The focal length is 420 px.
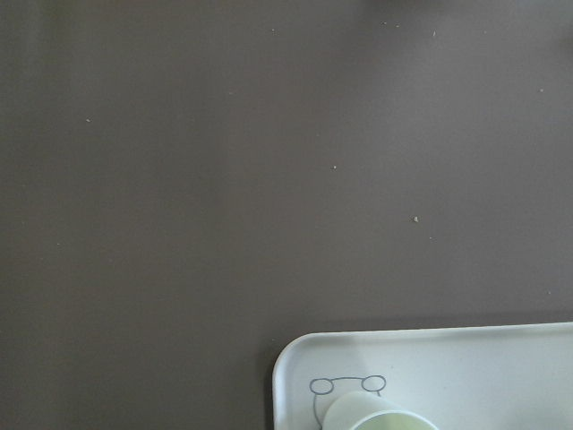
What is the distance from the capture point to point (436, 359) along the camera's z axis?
13.07 inches

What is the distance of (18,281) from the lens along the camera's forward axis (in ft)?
1.032

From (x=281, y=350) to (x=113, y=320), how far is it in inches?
5.14

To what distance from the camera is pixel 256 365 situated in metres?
0.321

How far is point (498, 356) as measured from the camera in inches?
13.25

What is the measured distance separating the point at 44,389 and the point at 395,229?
0.970ft

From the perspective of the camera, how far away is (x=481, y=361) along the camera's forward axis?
1.099ft

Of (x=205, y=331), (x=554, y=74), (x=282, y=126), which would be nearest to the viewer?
(x=205, y=331)

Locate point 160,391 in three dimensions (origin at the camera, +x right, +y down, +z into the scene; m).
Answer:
(-0.095, 0.131, 0.312)

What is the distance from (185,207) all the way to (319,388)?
0.577 feet

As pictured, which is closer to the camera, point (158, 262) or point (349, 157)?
point (158, 262)

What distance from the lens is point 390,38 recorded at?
37.0 cm

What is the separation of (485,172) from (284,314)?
0.211 m

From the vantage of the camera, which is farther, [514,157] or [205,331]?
[514,157]

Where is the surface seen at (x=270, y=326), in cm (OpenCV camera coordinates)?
(-1.3, 8.5, 32.6)

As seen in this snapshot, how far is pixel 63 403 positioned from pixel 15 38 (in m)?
0.293

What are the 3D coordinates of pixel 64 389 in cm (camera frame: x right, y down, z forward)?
(-16.5, 12.7, 30.7)

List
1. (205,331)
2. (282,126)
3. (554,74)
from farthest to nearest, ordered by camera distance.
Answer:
(554,74) → (282,126) → (205,331)

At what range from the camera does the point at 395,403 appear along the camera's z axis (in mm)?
324

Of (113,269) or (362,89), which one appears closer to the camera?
(113,269)

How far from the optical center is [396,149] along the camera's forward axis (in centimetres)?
35.6

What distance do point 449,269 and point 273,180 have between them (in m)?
0.163

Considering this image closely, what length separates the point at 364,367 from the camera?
12.85 inches
